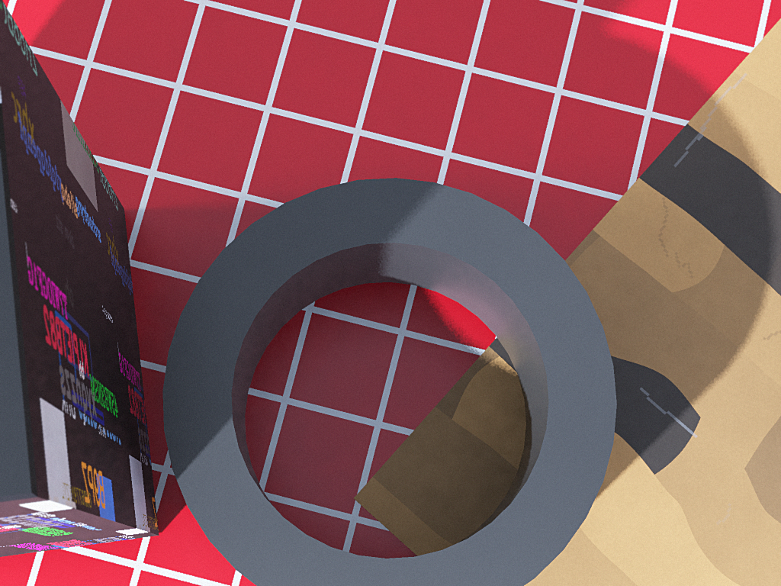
I need to know if the point at (628, 340) is closer than 200 millimetres to the camera.
nope
Can you tell me whether the point at (267, 224) or the point at (123, 62) is closer to the camera?
the point at (267, 224)
what depth is the point at (130, 425) at
about 378 millimetres
Given the point at (22, 38) and the point at (373, 504), return the one farther from the camera.
the point at (373, 504)
Quick one: depth of the point at (87, 426)?
about 309 millimetres
